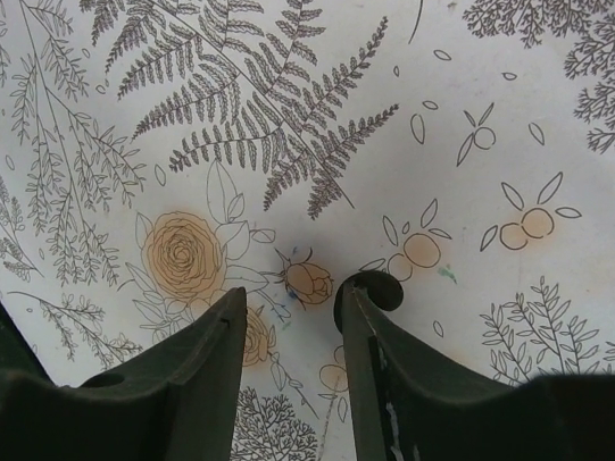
Question: i need the depth for the surface at x=200, y=76
Measure in cm. A rough figure will do. Don't use digits.
Answer: Seventeen centimetres.

Question: What distance is the surface at x=365, y=58 from the camera at? Measure in cm. A rough figure will do. Don't use digits.
Answer: Fifteen centimetres.

Question: Check whether the surface at x=13, y=33 lies at a greater depth than the surface at x=274, y=33.
Answer: Yes.

Question: What's the z-distance of the surface at x=480, y=283 from the camera? Measure in cm. A rough figure will do. Don't use digits.
Answer: Fifteen centimetres.

